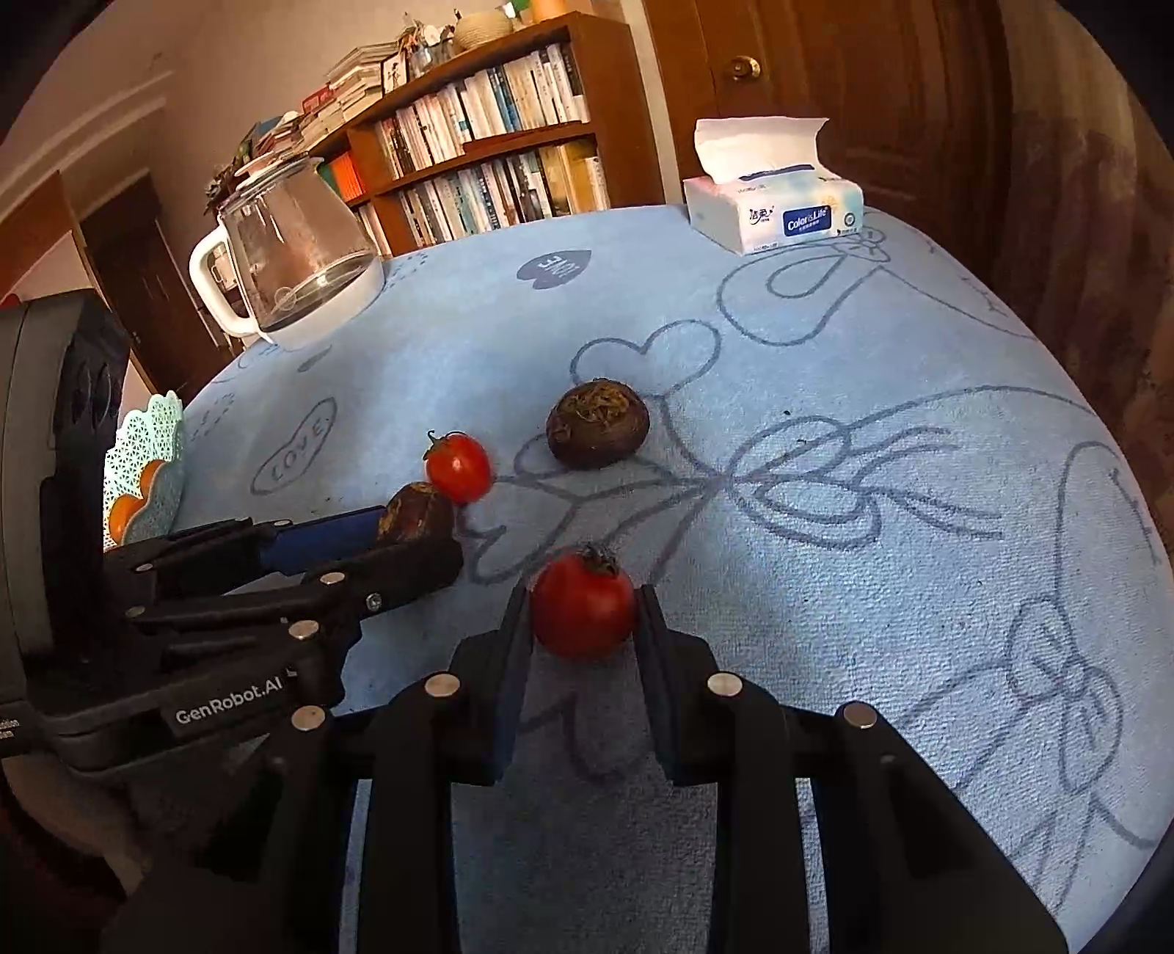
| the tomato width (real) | 27 mm. |
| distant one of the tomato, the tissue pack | The tissue pack. |
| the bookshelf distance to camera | 860 mm. |
